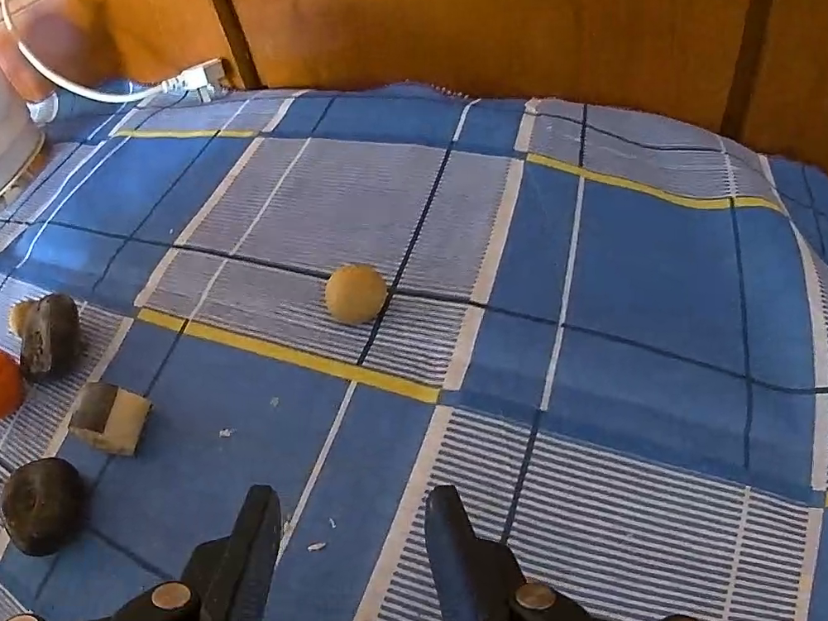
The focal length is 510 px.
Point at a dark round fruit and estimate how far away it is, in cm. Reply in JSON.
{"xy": [42, 500], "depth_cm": 18.0}
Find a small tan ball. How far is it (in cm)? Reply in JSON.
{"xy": [355, 291], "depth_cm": 21.2}
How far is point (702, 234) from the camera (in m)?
0.210
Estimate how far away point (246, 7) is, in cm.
31.8
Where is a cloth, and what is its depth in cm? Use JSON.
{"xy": [714, 384], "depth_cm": 17.4}
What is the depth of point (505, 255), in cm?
22.8
